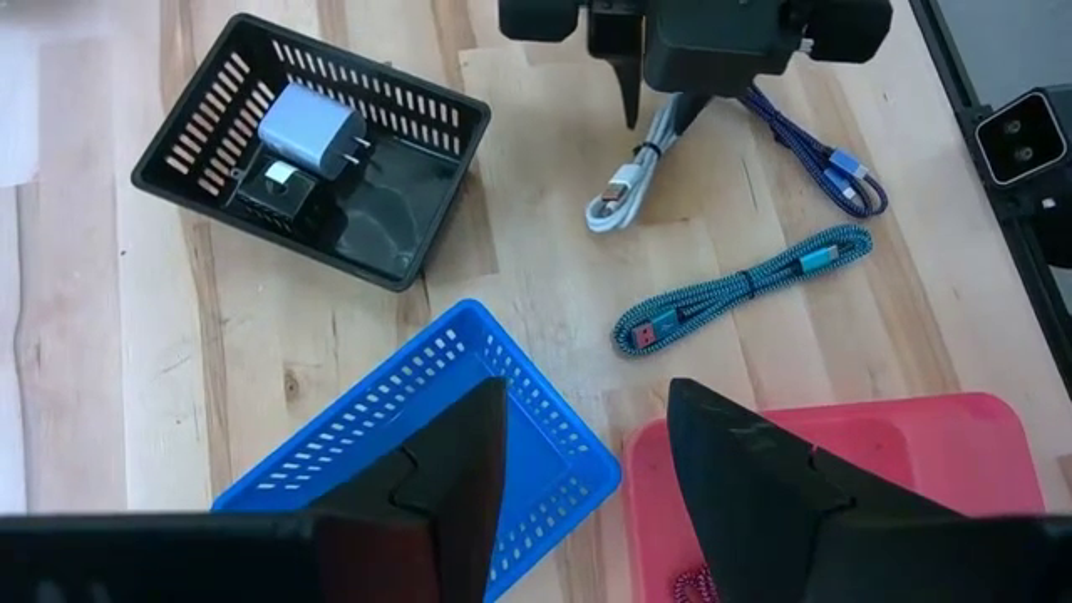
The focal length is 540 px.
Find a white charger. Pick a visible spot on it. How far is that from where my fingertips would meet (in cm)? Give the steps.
Where the fingertips would meet: pixel (591, 401), depth ≈ 11.0 cm
White charger: pixel (305, 129), depth ≈ 30.7 cm
Forward = object depth − fingertip depth = 30.7 − 11.0 = 19.7 cm
Right of the fingertips ≈ -14.4 cm
Down from the fingertips ≈ -12.0 cm
Distance = √(forward² + right² + down²) = √(19.7² + (-14.4)² + (-12.0)²) = 27.2 cm
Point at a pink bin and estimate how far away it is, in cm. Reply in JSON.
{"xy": [952, 449], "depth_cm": 29.3}
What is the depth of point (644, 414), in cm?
30.9
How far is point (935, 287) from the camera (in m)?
0.332
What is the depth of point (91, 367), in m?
0.302
